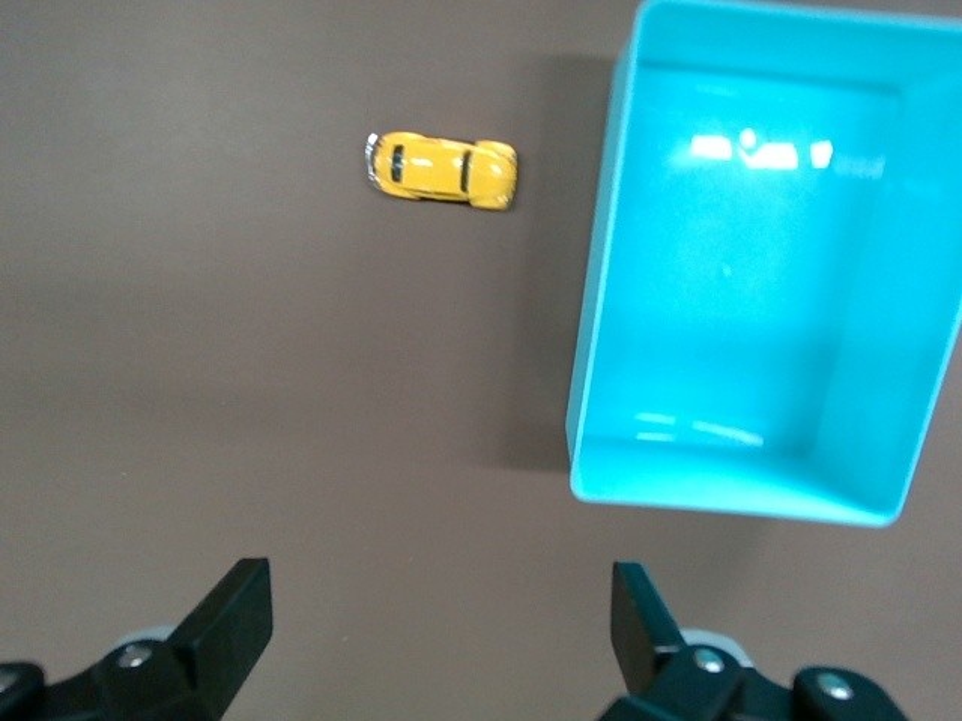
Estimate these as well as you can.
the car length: 117 millimetres.
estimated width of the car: 44 millimetres.
